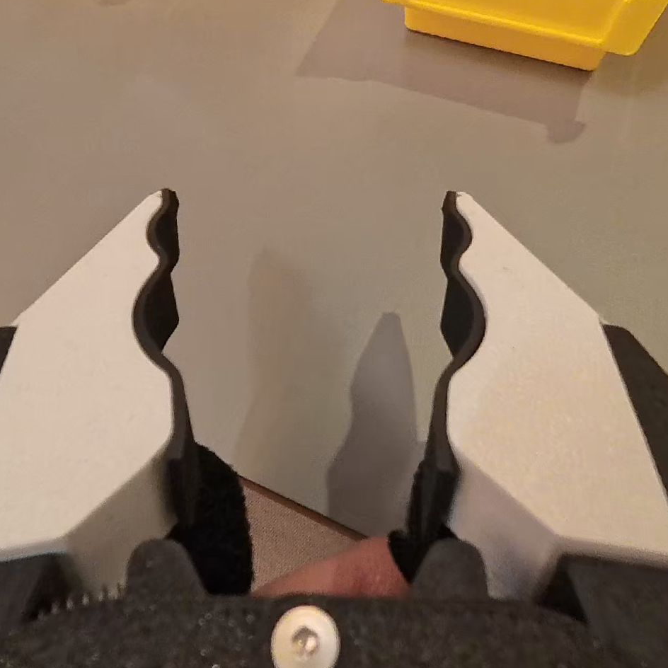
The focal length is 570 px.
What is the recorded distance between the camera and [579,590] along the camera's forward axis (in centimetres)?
6.3

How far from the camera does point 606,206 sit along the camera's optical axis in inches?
7.81

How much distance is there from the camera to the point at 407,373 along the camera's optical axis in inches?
7.02

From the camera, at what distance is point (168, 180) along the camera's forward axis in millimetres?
207

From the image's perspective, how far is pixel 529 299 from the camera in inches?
3.81

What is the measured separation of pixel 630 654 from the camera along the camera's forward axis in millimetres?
58

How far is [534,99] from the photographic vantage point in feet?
0.71

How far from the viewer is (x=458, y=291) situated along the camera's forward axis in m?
0.10

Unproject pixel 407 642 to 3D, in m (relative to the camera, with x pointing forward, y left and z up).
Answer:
(0.055, -0.006, -0.026)

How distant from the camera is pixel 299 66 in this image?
228 mm
